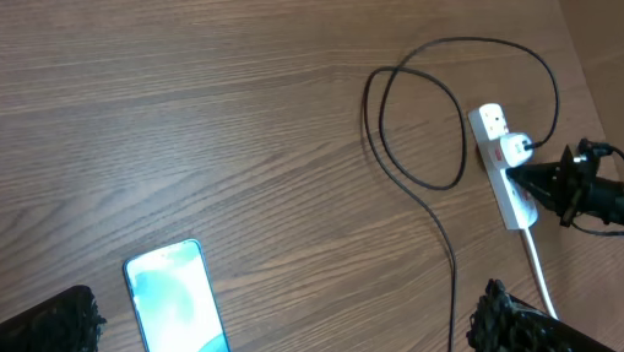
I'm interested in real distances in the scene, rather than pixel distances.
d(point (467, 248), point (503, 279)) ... 8.9 cm
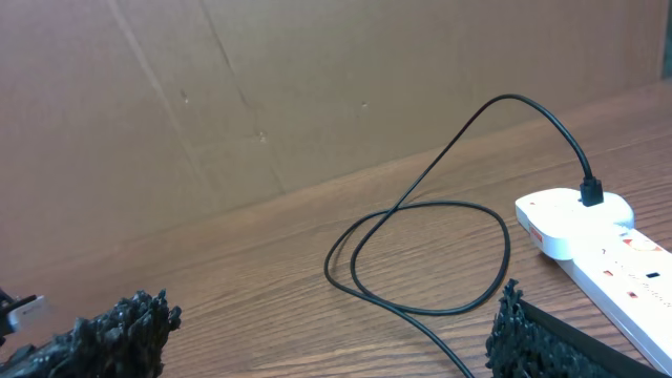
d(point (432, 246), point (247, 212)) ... 38.0 cm
